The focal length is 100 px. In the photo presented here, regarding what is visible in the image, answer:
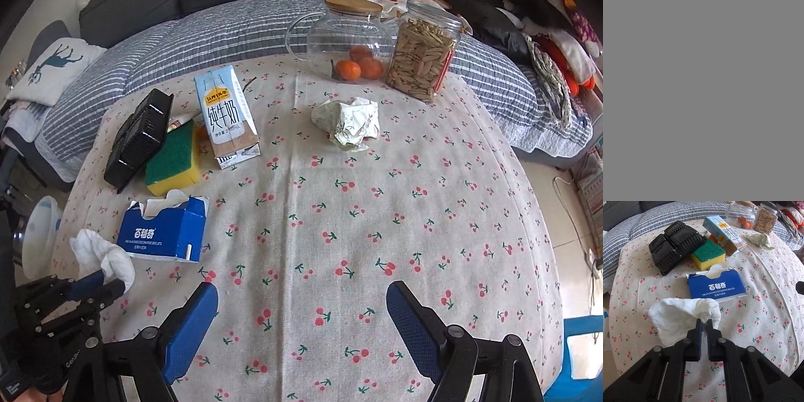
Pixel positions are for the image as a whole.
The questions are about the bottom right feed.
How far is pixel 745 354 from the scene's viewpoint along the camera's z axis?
65 mm

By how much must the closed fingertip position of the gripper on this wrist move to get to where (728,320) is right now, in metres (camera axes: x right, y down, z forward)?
(0.039, 0.000, 0.014)

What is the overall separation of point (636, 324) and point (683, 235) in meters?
0.19

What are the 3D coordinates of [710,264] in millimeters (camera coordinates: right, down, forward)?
(14, -73, 180)

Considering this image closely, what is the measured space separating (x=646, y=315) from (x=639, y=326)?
0.03 m

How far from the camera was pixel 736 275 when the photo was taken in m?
0.16

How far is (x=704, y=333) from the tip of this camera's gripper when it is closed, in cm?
1.9

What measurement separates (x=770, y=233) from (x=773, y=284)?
0.39 metres

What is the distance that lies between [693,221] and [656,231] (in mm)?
149

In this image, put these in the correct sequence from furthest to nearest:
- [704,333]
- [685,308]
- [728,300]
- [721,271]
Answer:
[721,271], [728,300], [704,333], [685,308]

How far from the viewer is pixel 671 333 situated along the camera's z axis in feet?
0.41

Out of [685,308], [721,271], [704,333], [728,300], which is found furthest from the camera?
[721,271]

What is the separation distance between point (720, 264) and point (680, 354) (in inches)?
7.37

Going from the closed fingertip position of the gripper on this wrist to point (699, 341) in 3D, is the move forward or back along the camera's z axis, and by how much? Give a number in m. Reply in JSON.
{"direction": "back", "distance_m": 0.051}

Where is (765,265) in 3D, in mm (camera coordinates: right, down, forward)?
(157, -92, 193)

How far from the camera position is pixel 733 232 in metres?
0.17

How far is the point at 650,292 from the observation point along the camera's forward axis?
0.16 metres

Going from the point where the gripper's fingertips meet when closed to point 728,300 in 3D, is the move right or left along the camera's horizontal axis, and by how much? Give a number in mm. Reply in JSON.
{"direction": "right", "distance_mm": 41}

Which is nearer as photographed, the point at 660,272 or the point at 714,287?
the point at 714,287

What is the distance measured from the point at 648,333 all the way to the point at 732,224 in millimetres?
440

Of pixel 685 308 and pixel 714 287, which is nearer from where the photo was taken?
pixel 685 308

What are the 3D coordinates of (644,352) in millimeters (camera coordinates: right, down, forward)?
(-98, 86, 120)

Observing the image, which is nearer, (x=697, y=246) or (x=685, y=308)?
(x=685, y=308)

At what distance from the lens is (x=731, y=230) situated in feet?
0.57

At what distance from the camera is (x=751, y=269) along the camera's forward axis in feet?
0.62

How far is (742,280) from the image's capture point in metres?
0.16

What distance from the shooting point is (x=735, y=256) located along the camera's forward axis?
0.21m
